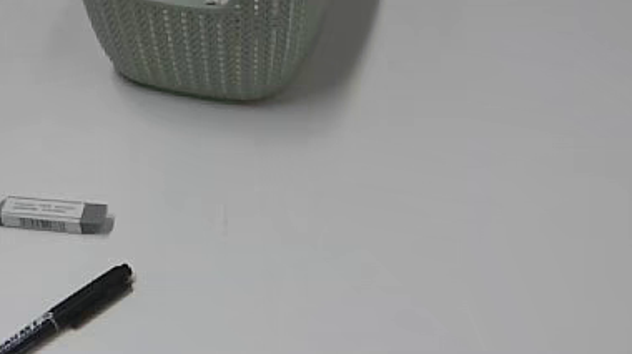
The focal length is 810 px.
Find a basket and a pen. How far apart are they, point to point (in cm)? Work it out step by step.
Basket: pixel (207, 25), depth ≈ 46.0 cm
Pen: pixel (9, 351), depth ≈ 39.1 cm
Gap in the image plane ≈ 20.0 cm
Depth gap = 46.0 - 39.1 = 6.9 cm
Total distance = sqrt(gap in the image plane^2 + depth gap^2) = sqrt(20.0^2 + 6.9^2) = 21.2 cm
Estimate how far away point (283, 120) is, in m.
0.50
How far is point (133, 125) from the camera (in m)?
0.50
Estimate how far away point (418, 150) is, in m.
0.48
